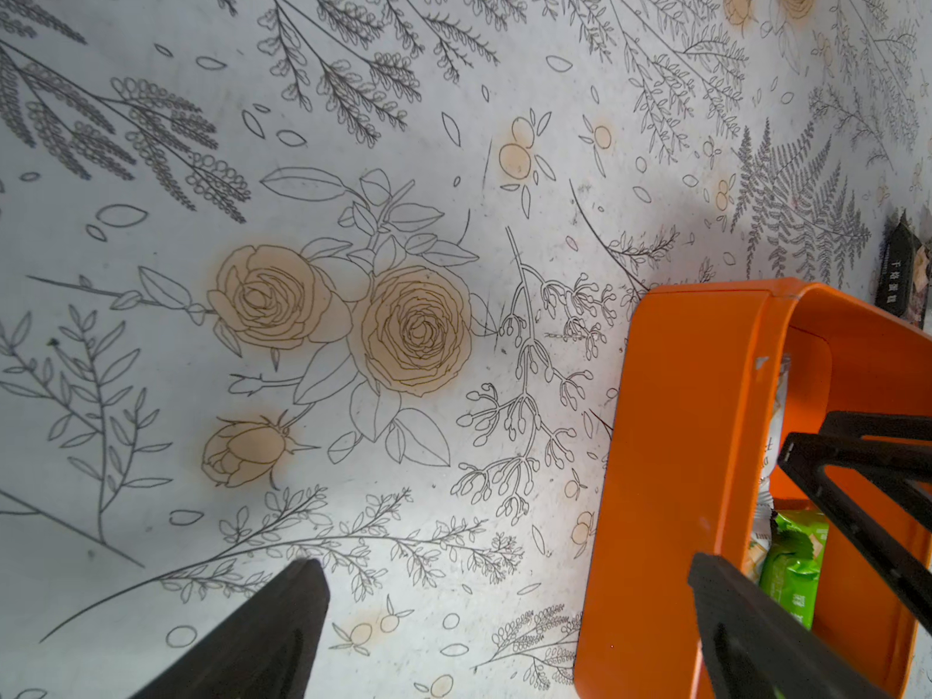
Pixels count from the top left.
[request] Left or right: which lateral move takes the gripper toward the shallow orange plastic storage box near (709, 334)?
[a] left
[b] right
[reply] [b]
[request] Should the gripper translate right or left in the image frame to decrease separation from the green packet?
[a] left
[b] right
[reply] [b]
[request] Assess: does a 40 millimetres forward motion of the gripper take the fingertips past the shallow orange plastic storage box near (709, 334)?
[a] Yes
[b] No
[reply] [b]
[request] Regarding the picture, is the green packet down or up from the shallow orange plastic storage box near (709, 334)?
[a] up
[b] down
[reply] [b]
